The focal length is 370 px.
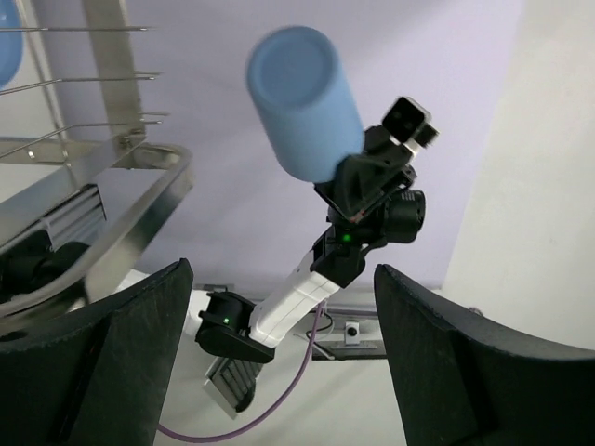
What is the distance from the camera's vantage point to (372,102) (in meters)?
0.747

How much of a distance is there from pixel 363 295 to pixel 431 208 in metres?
0.294

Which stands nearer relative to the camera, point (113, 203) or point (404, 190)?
point (404, 190)

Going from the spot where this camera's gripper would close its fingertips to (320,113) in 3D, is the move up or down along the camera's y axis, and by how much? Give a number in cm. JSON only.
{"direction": "up", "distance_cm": 9.3}

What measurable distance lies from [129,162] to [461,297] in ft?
3.258

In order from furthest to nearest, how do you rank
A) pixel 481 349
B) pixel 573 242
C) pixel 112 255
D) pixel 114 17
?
pixel 573 242 → pixel 114 17 → pixel 112 255 → pixel 481 349

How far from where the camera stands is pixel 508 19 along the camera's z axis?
26.62 inches

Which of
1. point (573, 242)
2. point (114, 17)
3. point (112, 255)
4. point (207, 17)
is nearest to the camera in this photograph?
point (112, 255)

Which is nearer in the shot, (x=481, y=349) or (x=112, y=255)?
(x=481, y=349)

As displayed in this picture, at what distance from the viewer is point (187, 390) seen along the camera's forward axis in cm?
128.5

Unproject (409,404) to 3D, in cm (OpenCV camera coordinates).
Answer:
(3.3, 5.3, 10.6)

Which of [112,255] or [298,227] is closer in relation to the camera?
[112,255]

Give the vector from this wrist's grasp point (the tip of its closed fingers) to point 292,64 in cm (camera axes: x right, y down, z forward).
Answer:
(0.4, -12.1, 8.2)

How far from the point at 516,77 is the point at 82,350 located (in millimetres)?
900

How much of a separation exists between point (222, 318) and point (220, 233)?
34.0 centimetres

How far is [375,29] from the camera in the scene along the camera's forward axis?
0.680 metres

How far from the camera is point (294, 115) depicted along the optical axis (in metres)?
0.241

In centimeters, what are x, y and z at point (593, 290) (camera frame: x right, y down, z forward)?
(84.1, 18.4, 101.8)

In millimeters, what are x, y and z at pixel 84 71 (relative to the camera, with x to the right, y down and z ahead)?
(-422, -308, 717)

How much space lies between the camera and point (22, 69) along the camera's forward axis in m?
0.613

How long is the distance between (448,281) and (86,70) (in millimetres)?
997

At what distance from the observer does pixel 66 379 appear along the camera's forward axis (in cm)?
7.1

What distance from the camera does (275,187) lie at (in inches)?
32.74

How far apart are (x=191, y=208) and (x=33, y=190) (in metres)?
0.659

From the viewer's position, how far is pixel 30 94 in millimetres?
629

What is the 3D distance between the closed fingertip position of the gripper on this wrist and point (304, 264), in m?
0.399

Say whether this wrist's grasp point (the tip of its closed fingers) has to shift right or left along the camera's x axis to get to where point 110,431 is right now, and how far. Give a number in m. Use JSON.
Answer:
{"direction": "left", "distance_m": 0.039}
